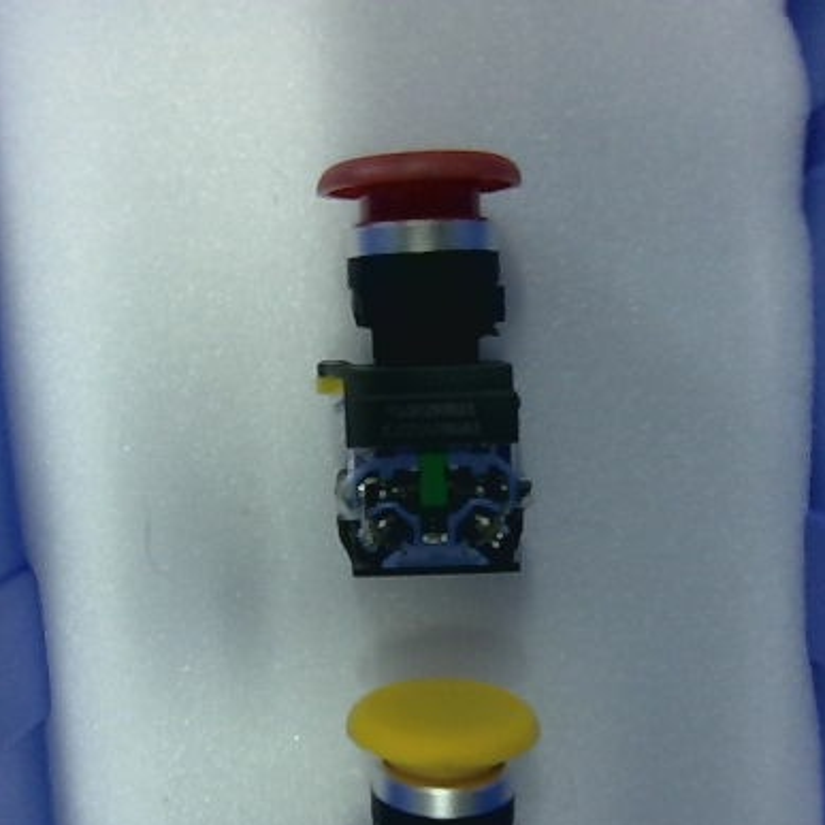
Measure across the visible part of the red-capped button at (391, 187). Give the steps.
Real size ≈ 3.7 cm
Opposite edges: (318, 190), (518, 182)
Apparent size = √((518 - 318)² + (190 - 182)²) = 200 px
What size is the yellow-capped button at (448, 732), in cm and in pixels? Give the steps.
Real size ≈ 3.9 cm
Opposite edges: (348, 732), (538, 732)
Apparent size = 538 - 348 = 190 px
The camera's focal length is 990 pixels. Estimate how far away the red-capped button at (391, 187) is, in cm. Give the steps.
Distance from the camera = focal length · real size / apparent size = 990 · 3.7 / 200 = 18.3 cm
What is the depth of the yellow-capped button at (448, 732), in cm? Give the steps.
Distance from the camera = focal length · real size / apparent size = 990 · 3.9 / 190 = 20.3 cm
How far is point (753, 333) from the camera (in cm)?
20.7
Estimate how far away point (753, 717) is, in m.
0.217
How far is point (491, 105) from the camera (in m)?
0.204
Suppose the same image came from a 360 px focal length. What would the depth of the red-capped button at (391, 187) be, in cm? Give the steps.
Distance from the camera = focal length · real size / apparent size = 360 · 3.7 / 200 = 6.7 cm
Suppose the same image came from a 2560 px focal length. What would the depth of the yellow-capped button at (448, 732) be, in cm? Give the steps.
Distance from the camera = focal length · real size / apparent size = 2560 · 3.9 / 190 = 52.5 cm
